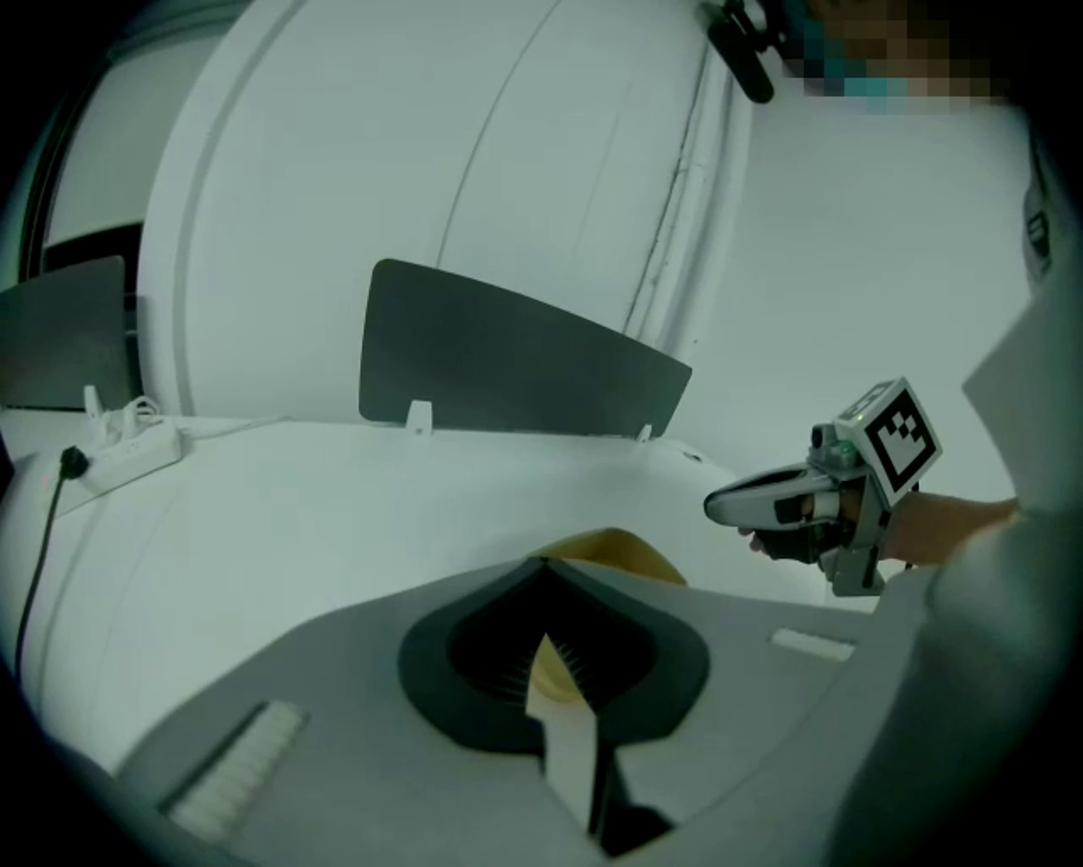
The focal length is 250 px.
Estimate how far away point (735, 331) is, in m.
0.692
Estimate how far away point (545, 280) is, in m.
0.501
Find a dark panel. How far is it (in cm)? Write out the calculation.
Pixel: (510, 364)
Endpoints: (518, 431), (533, 300)
Apparent size = √((533 − 518)² + (431 − 300)²) = 132 px
Physical size ≈ 24.0 cm
Distance = focal length × physical size / apparent size = 250 × 24.0 / 132 = 45.5 cm
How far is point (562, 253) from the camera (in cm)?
48.7
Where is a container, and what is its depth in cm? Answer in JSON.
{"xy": [613, 551], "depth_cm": 25.7}
